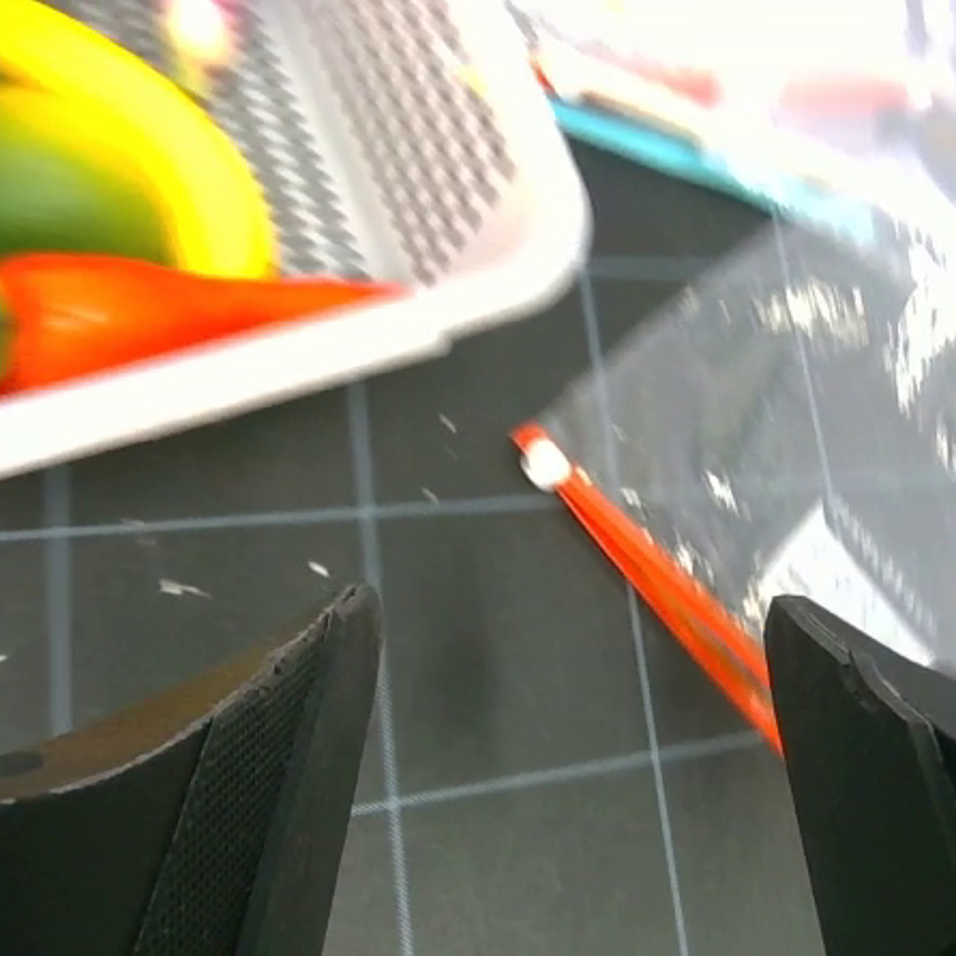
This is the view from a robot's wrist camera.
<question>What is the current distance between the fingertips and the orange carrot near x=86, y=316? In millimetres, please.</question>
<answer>approximately 171 mm</answer>
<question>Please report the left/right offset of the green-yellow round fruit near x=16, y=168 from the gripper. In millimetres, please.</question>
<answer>left by 158 mm</answer>
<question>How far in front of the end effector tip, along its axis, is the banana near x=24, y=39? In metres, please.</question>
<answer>approximately 0.222 m</answer>
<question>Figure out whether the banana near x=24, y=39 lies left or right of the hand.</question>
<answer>left</answer>
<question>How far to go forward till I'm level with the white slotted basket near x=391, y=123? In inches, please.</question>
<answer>approximately 9.3 in</answer>
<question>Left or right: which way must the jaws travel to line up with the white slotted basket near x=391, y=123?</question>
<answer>left</answer>
